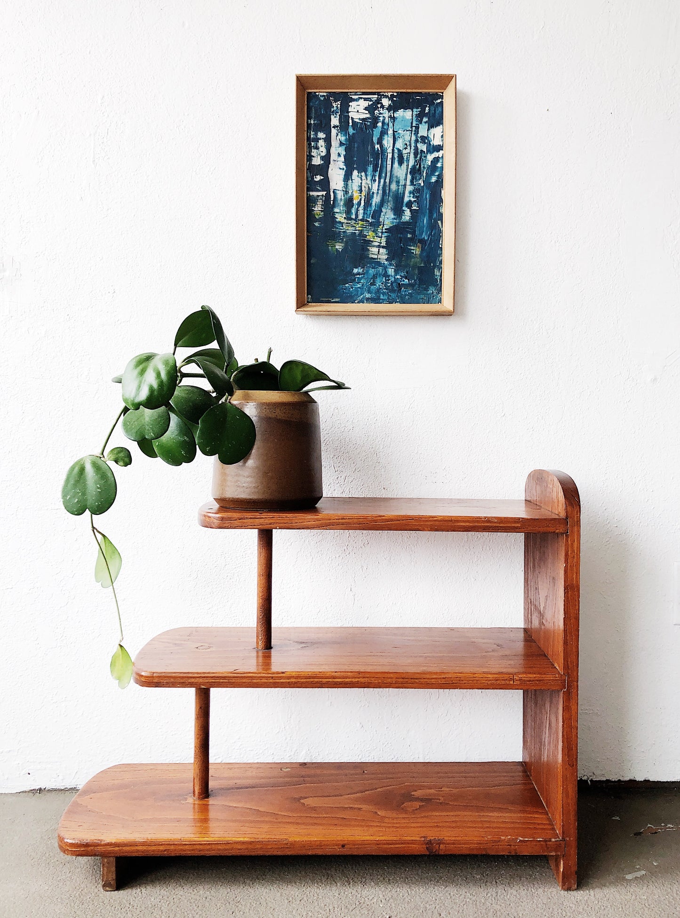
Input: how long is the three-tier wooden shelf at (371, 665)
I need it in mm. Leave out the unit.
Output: 744
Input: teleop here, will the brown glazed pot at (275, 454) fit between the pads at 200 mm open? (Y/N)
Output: Y
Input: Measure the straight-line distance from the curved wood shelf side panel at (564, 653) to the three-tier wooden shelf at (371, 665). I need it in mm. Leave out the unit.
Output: 248
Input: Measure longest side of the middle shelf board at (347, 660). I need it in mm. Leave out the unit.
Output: 568
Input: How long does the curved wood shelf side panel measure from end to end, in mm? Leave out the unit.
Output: 545
